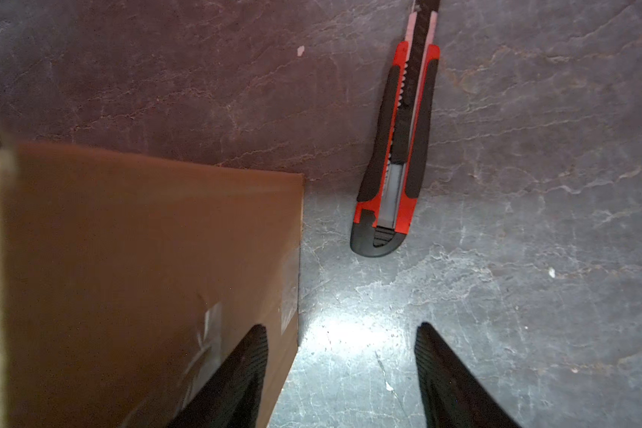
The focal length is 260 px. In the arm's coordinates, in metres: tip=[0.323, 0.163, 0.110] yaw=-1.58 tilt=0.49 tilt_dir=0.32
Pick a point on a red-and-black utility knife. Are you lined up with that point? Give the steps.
Red-and-black utility knife: pixel (389, 192)
Where the gripper would land: (357, 265)
Offset right in the picture ~ 0.023 m
Offset up in the picture ~ 0.051 m
Picture right, in the arm's axes = (cos(yaw), sin(yaw)) = (cos(-1.58), sin(-1.58)) = (-0.009, -1.000)
Picture up, in the arm's axes = (-sin(yaw), cos(yaw)) = (1.000, -0.009)
Move = offset right * picture right + offset up * picture up = 0.023 * (-0.009, -1.000) + 0.051 * (1.000, -0.009) = (0.051, -0.023) m
Target = tip + move = (0.323, 0.163) + (0.051, -0.023) = (0.374, 0.140) m
Distance to move = sqrt(0.051**2 + (-0.023)**2) = 0.056 m
Lined up (within 0.02 m)? 0.056 >= 0.02, so no
